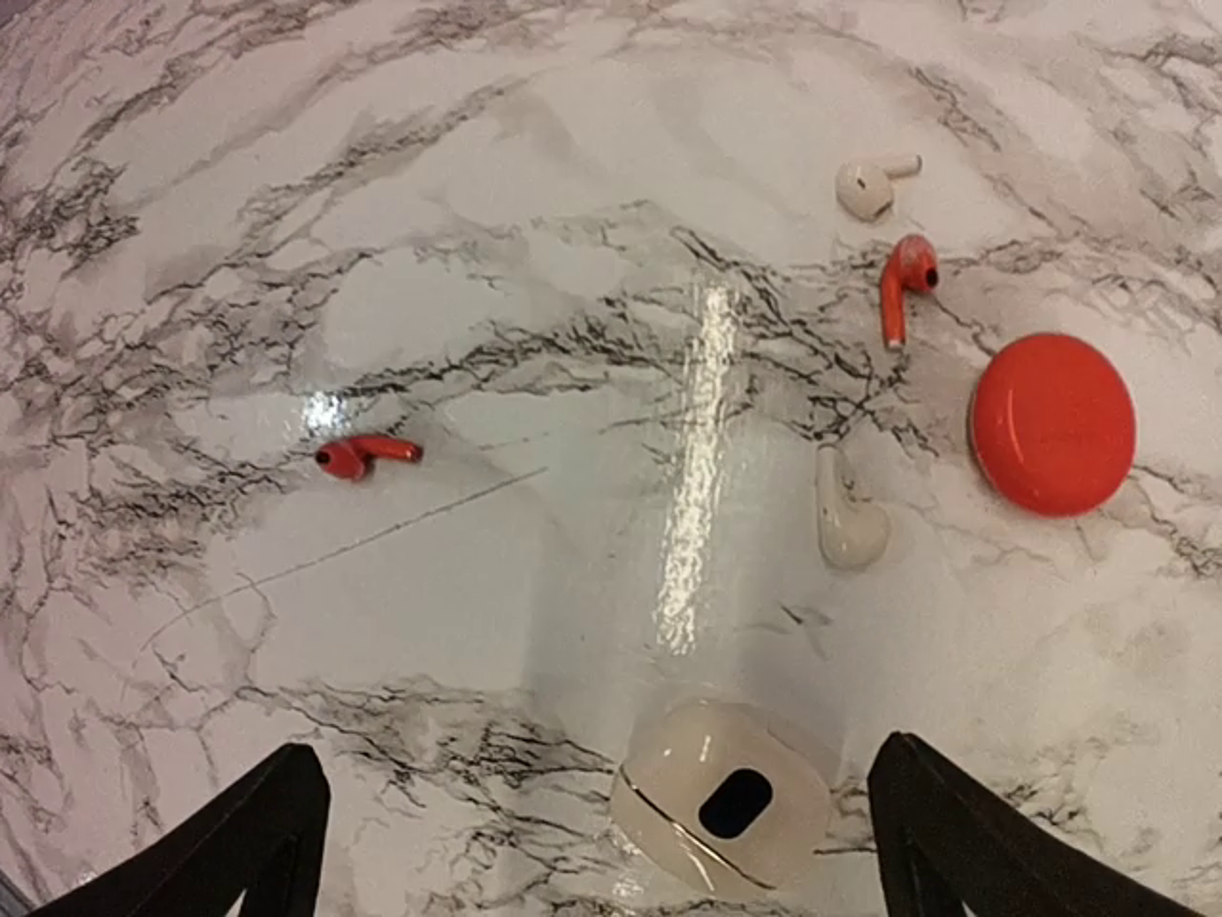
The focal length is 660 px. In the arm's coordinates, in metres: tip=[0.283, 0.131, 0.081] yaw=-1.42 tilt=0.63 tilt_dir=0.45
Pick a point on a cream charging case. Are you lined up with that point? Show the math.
Cream charging case: pixel (718, 797)
Spot straight below the gripper: (661, 688)
Offset right in the picture: about 0.017 m
Offset up in the picture: about -0.024 m
Picture right, in the arm's axes = (cos(yaw), sin(yaw)) = (cos(-1.42), sin(-1.42)) = (0.150, -0.989)
Picture up, in the arm's axes = (-sin(yaw), cos(yaw)) = (0.989, 0.150)
Move = offset right * picture right + offset up * picture up = 0.017 * (0.150, -0.989) + (-0.024) * (0.989, 0.150) = (-0.021, -0.020) m
New position = tip + move = (0.283, 0.131) + (-0.021, -0.020) = (0.262, 0.111) m
Distance to move = sqrt((-0.021)^2 + (-0.020)^2) = 0.029 m
Lined up (within 0.02 m)? 0.029 >= 0.02, so no
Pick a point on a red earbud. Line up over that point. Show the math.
Red earbud: pixel (909, 268)
Spot straight below the gripper: (661, 688)
Offset right in the picture: about 0.073 m
Offset up in the picture: about 0.109 m
Picture right, in the arm's axes = (cos(yaw), sin(yaw)) = (cos(-1.42), sin(-1.42)) = (0.150, -0.989)
Picture up, in the arm's axes = (-sin(yaw), cos(yaw)) = (0.989, 0.150)
Move = offset right * picture right + offset up * picture up = 0.073 * (0.150, -0.989) + 0.109 * (0.989, 0.150) = (0.119, -0.056) m
New position = tip + move = (0.283, 0.131) + (0.119, -0.056) = (0.402, 0.075) m
Distance to move = sqrt(0.119^2 + (-0.056)^2) = 0.132 m
Lined up before moving (within 0.02 m)? 0.132 >= 0.02, so no
